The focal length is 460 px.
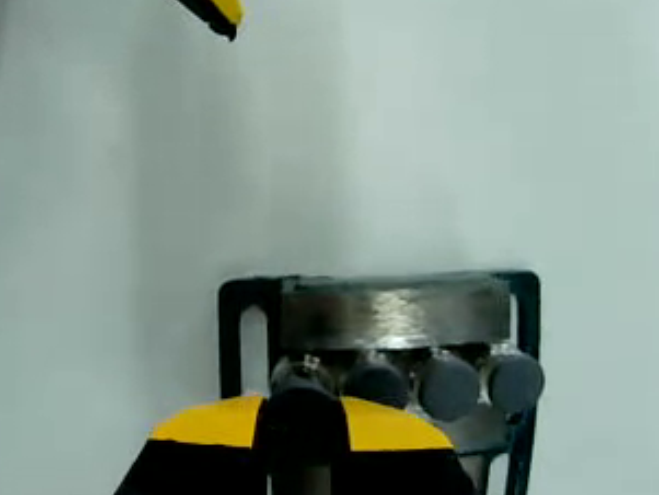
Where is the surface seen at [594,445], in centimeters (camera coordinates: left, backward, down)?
(-13.5, -19.5, 10.6)

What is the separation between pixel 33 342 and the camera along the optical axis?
19.5 cm

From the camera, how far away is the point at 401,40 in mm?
200

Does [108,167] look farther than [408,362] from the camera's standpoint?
Yes

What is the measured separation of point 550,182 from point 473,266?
54mm

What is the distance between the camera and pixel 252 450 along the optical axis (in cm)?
8.3

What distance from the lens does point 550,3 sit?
0.20 meters

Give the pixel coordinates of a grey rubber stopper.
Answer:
[305,463]

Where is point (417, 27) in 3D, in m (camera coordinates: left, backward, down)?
(-0.044, -0.201, -0.103)

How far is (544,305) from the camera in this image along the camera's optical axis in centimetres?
19.7

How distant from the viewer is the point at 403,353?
150 millimetres

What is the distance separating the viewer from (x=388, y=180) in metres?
0.20

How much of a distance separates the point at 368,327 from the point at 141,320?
0.11 m

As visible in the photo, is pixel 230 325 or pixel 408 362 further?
pixel 230 325

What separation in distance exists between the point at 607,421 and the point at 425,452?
0.568ft

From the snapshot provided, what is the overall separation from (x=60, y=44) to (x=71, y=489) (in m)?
0.24

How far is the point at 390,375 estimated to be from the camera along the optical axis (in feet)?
0.44
